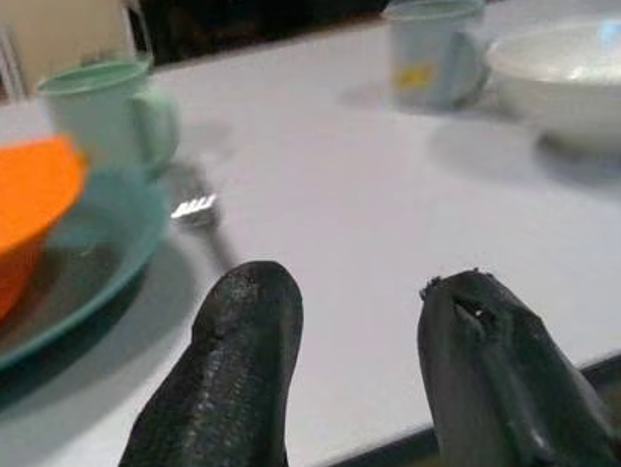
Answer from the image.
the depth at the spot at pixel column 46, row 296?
0.299 m.
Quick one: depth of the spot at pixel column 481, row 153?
0.405 m.
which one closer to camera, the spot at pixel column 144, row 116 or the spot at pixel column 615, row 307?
The spot at pixel column 615, row 307.
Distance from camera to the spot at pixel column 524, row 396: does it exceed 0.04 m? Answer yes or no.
Yes.
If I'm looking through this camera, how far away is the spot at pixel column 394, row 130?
0.455 m.
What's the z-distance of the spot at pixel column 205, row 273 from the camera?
0.308 m.
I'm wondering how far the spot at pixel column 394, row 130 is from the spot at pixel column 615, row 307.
0.235 m.
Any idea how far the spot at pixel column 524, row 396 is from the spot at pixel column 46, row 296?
0.279 m.
